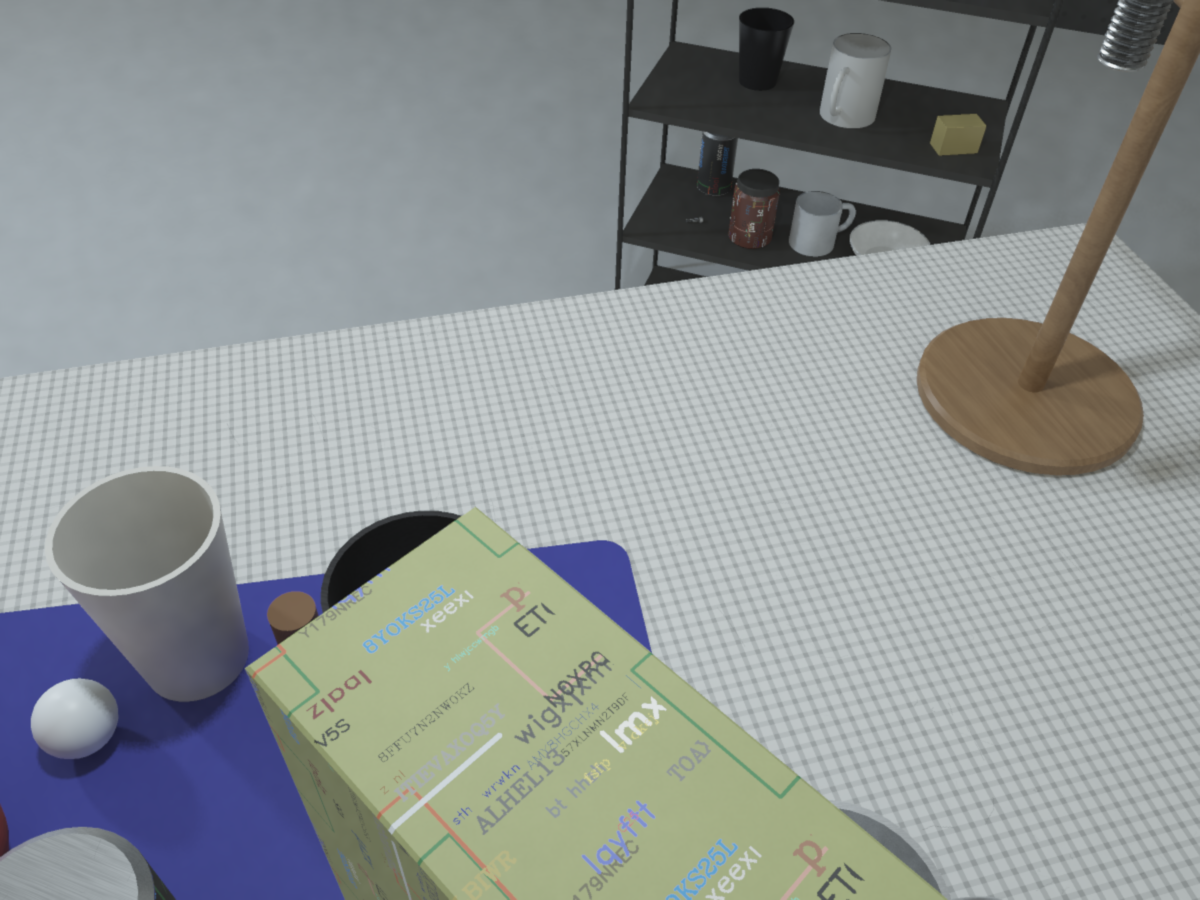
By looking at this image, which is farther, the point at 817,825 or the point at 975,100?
the point at 975,100

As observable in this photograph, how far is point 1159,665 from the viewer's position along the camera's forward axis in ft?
1.799

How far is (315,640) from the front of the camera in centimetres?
19.9

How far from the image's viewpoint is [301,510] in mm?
608

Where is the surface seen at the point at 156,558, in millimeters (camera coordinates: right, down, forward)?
(-225, 55, 515)

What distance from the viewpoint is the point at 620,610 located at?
563 mm

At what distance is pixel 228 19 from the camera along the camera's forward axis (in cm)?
295.1

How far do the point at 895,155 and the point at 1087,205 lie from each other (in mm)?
1087

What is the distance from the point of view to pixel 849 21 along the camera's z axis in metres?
3.043

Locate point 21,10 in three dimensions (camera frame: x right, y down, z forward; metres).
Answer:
(-1.686, -1.281, 2.959)

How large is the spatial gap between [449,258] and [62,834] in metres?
1.916

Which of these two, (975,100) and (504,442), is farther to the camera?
(975,100)

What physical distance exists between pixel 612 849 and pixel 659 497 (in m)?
0.453

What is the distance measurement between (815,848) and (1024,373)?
22.37 inches

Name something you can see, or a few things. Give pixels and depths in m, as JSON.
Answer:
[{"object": "cup", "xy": [141, 547], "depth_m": 0.507}]

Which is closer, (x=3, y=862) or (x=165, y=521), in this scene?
(x=3, y=862)

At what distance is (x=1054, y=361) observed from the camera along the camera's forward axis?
2.155 ft

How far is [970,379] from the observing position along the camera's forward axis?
682 mm
